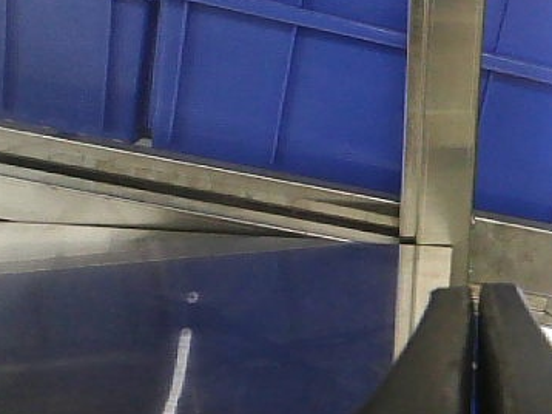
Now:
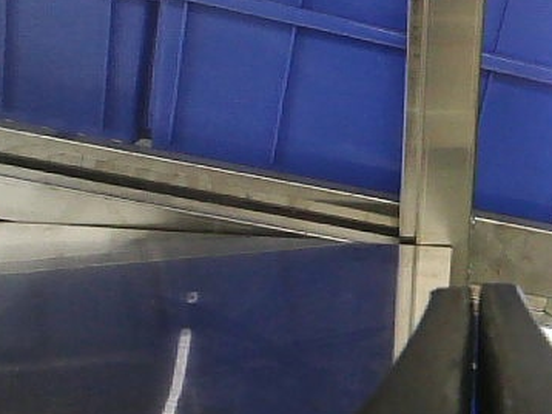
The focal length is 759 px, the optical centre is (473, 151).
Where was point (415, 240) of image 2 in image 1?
[415, 240]
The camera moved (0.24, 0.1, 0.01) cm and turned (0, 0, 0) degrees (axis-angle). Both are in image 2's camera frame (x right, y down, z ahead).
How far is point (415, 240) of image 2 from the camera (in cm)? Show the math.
Same point in image 1: (415, 240)
Lens distortion: small
Without the rotation = (415, 240) rotated by (0, 0, 0) degrees = (415, 240)
Disparity in x = 415 - 415 = 0 px, too small to triangulate
Estimated depth ~ 71.1 cm
